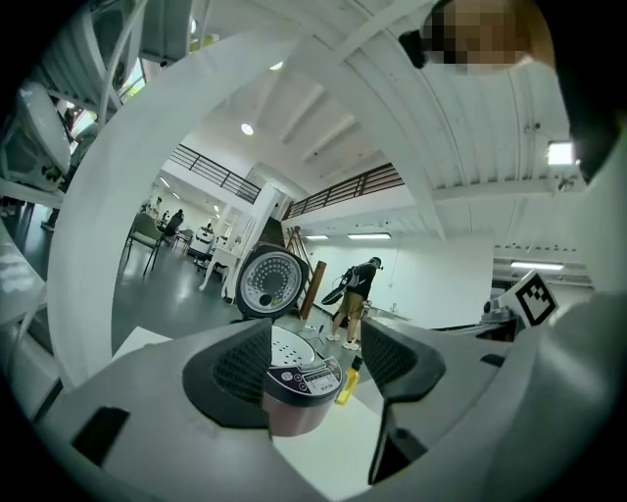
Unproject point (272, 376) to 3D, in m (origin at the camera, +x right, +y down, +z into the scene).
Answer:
(-0.080, 0.232, 0.213)

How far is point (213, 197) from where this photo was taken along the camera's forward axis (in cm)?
460.1

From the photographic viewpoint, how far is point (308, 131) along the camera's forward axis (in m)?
4.406

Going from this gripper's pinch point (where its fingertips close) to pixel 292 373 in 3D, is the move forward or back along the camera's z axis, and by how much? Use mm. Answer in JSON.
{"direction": "forward", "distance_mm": 128}

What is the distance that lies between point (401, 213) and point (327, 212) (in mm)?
1895

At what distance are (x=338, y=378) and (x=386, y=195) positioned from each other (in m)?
2.779

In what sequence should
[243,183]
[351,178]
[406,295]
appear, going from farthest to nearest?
1. [243,183]
2. [351,178]
3. [406,295]

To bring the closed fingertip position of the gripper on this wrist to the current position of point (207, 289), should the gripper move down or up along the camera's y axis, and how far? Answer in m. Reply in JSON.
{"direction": "down", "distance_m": 0.658}

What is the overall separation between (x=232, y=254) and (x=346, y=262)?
2972 mm

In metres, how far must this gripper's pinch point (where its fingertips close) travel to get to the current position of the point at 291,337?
0.454

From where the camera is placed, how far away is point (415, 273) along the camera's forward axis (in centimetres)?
269.4

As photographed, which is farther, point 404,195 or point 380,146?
point 404,195

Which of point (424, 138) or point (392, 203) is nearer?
point (424, 138)

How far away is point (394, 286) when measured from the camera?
2.936 metres

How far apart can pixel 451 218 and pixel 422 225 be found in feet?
2.122

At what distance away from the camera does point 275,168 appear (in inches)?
219.61

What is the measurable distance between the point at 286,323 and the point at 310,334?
45.9 cm

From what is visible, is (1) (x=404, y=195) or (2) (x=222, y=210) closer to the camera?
(1) (x=404, y=195)

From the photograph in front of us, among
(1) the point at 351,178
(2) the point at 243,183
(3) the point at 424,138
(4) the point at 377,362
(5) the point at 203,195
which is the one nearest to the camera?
(4) the point at 377,362

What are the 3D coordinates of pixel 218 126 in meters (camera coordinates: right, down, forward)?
(-3.760, -4.697, 4.064)

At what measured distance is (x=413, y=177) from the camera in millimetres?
1506

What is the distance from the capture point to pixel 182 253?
10.867ft

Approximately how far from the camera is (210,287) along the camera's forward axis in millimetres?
2302

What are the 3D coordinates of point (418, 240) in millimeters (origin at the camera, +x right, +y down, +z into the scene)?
(2263, -183, 2894)

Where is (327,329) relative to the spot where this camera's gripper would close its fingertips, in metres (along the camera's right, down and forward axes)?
(0.212, 1.584, 2.641)

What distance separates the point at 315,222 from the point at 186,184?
485.8 cm

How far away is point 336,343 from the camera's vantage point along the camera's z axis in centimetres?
223.1
